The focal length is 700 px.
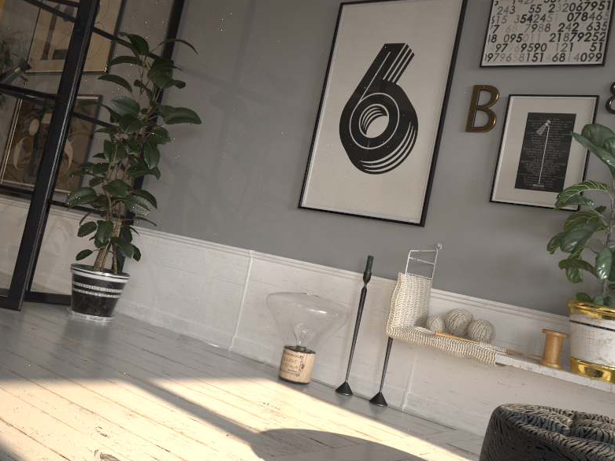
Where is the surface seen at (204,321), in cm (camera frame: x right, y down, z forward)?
(-64, 56, 432)

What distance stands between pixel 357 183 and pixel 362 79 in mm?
596

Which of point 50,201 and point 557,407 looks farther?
point 50,201

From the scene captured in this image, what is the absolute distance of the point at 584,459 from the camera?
146 centimetres

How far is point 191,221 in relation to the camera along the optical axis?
14.9 feet

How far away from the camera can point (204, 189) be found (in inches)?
178

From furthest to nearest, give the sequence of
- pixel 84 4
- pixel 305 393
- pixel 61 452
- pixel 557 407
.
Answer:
pixel 84 4, pixel 305 393, pixel 557 407, pixel 61 452

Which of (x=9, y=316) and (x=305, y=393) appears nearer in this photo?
(x=305, y=393)

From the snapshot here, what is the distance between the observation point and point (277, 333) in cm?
396

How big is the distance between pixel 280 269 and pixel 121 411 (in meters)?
1.80

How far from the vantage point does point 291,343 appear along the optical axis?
345cm

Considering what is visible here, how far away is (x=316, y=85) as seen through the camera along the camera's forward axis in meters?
4.08

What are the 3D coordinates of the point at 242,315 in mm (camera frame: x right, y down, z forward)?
(-386, 503, 4143)

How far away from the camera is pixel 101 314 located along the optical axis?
4.20 m

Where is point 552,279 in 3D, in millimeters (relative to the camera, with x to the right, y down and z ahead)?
(1076, 215, 3076)

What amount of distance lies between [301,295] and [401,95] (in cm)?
119

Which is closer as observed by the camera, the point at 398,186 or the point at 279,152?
the point at 398,186

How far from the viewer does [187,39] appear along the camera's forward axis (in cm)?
487

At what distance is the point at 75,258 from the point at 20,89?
3.98ft

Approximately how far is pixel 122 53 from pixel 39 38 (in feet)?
2.60

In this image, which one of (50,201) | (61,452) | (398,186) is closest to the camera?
(61,452)

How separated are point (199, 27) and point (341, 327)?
2.42 metres

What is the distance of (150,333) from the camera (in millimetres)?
4144
